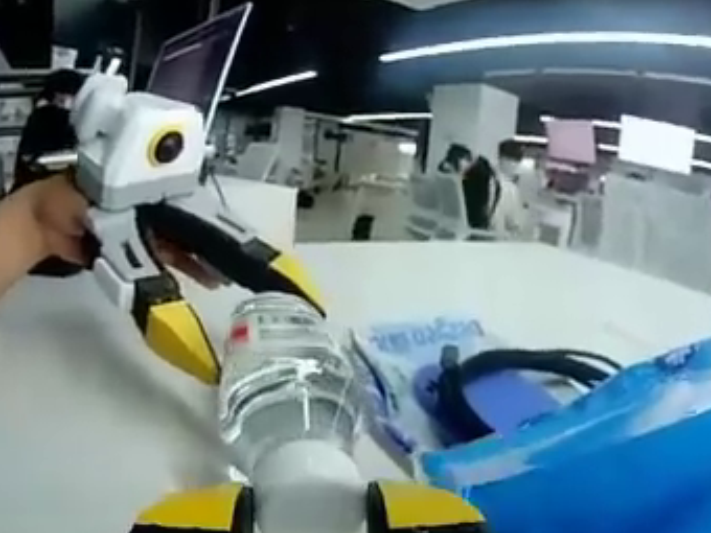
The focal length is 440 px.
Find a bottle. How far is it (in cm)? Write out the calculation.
Position in the image: (291, 410)
Endpoints: (221, 424), (361, 416)
Span in pixels = √((361 − 221)² + (424 − 416)²) = 140 px
Real span ≈ 4.9 cm
Depth = focal length × real span / span in pixels = 440 × 4.9 / 140 = 15.4 cm
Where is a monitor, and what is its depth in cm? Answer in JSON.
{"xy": [193, 61], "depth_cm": 67.7}
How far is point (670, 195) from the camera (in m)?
1.035
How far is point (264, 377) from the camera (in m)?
0.154
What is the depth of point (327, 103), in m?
5.116
